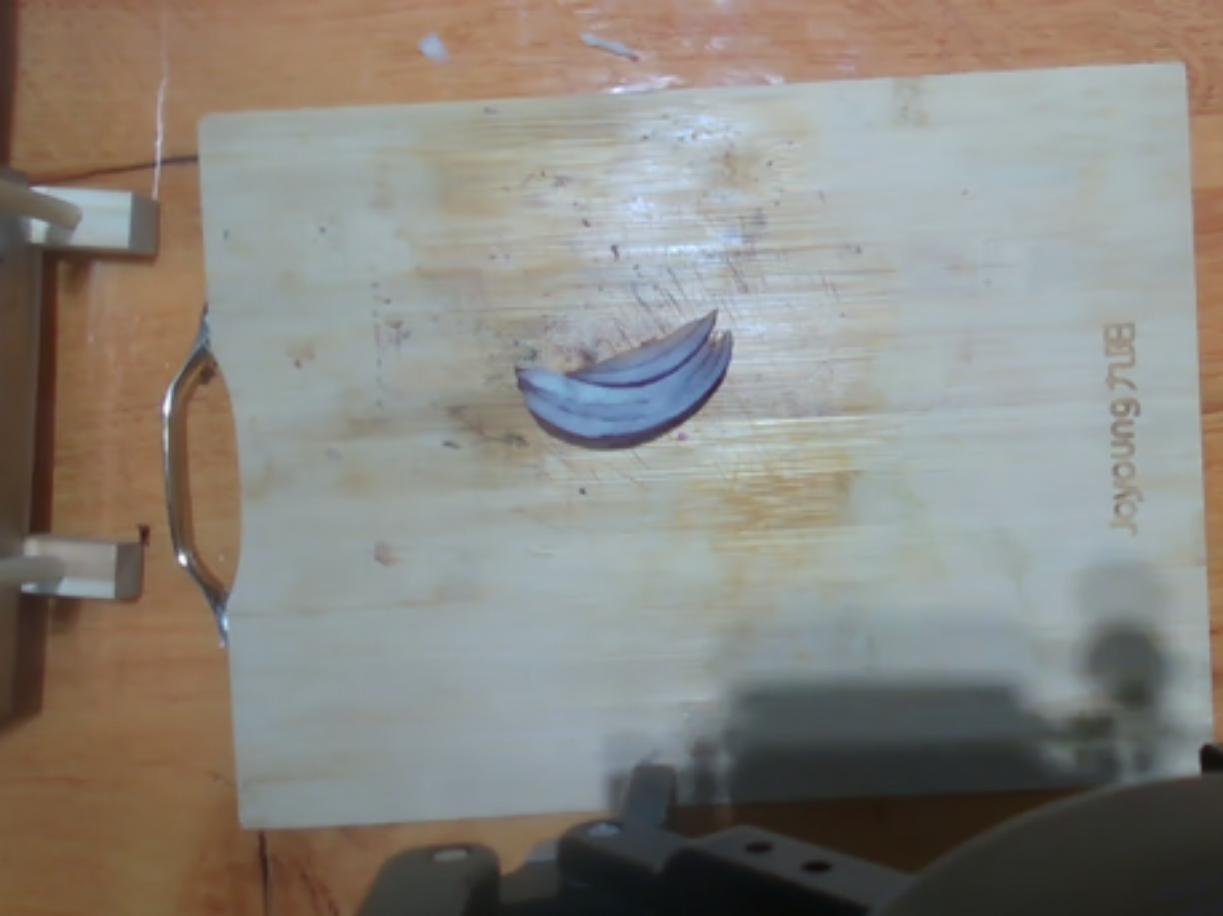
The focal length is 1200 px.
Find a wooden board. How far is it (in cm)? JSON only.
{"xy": [826, 599], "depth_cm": 40.8}
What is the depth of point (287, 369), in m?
0.408
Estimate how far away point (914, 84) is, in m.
0.404
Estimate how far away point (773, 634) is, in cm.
40.9
